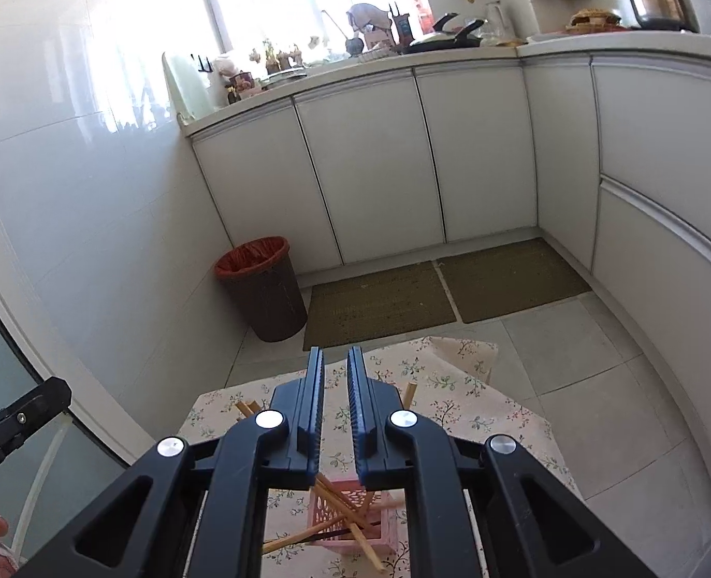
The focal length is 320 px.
Question: the small table seen at (470, 403) vs the pink slotted basket seen at (387, 538), which is further away
Use a full sentence.
Answer: Depth comparison of the small table seen at (470, 403) and the pink slotted basket seen at (387, 538): the farther is the small table.

Question: the point at (531, 303) vs the point at (301, 323), which is further away
Use a full sentence.
Answer: Depth comparison of the point at (531, 303) and the point at (301, 323): the farther is the point at (301, 323).

Question: the point at (523, 345) vs the point at (191, 212), which is further away
Use a full sentence.
Answer: Depth comparison of the point at (523, 345) and the point at (191, 212): the farther is the point at (191, 212).

Question: the point at (465, 76) vs the point at (507, 264), which is further away
Use a full sentence.
Answer: Depth comparison of the point at (465, 76) and the point at (507, 264): the farther is the point at (507, 264).

